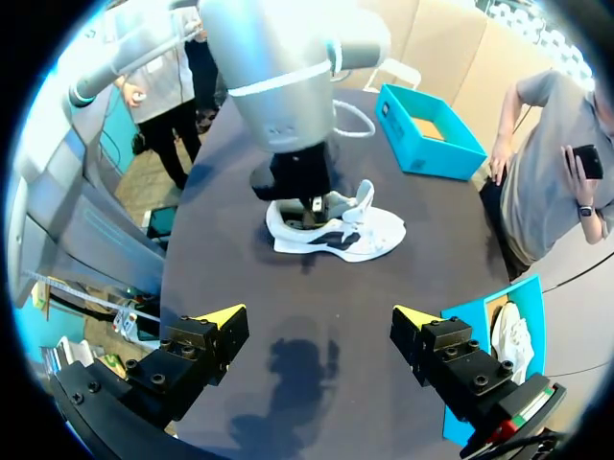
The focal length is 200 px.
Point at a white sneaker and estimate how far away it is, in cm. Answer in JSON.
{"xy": [361, 232], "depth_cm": 38.0}
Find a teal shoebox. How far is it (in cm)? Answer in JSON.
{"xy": [444, 152], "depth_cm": 46.9}
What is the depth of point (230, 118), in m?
0.627
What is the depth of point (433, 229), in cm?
47.9
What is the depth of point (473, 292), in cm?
40.9
